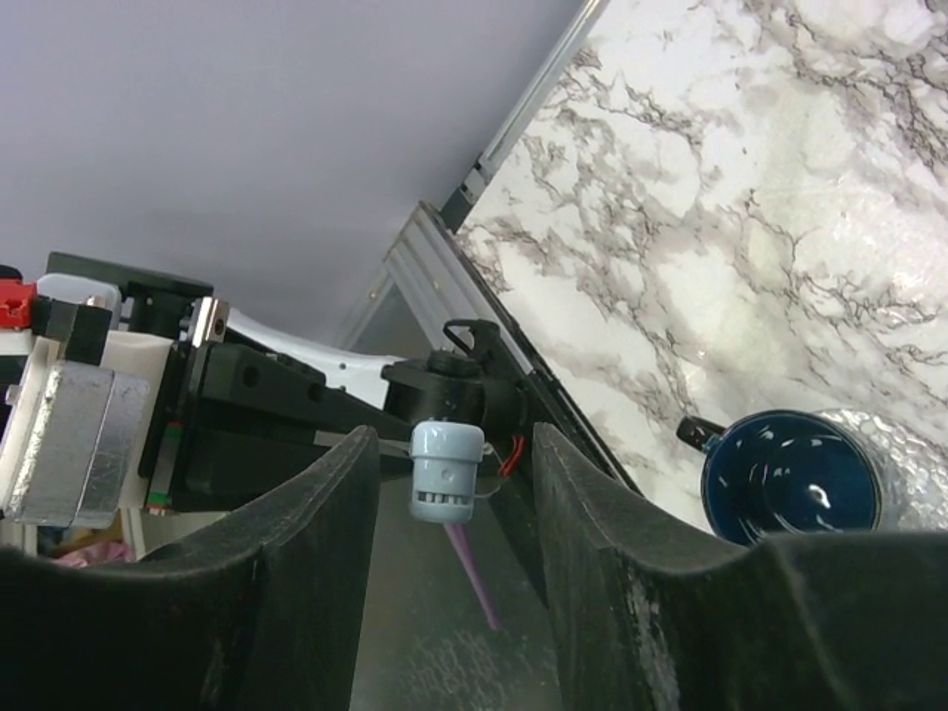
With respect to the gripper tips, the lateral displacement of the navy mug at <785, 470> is 20.5 cm to the right.
